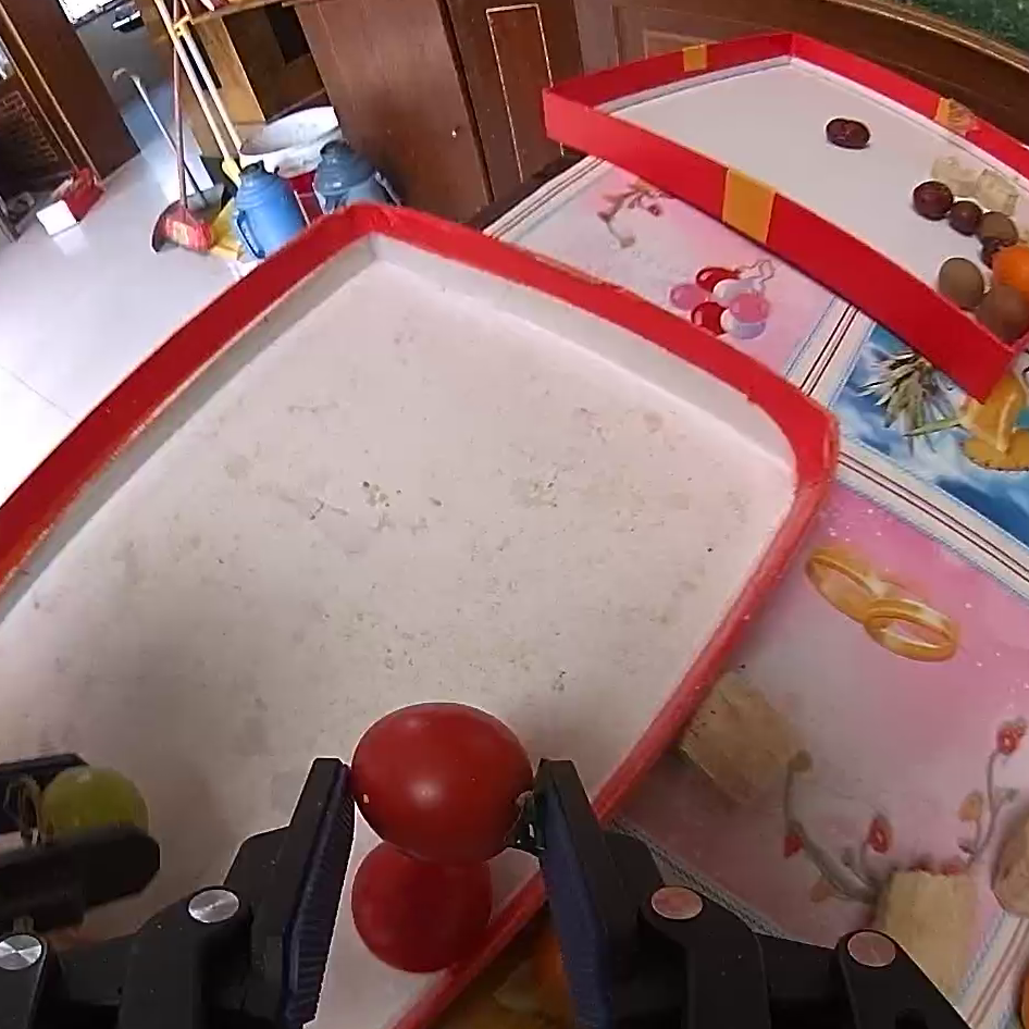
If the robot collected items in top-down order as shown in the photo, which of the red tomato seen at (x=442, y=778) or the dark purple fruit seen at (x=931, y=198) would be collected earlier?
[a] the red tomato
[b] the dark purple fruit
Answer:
b
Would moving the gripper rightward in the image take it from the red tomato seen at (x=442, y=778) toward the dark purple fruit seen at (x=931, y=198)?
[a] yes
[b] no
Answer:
a
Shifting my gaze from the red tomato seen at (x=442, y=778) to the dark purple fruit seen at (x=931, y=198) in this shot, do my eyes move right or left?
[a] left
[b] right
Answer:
b
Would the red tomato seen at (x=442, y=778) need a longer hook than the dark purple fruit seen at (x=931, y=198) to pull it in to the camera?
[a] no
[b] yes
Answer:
a
